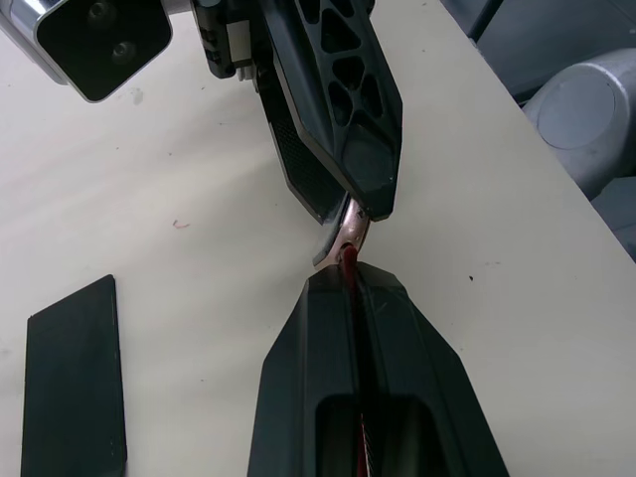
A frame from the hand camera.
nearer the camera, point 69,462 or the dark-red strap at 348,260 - The dark-red strap at 348,260.
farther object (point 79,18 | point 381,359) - Point 79,18.
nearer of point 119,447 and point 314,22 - Point 314,22.
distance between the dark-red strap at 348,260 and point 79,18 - 9.8 centimetres.
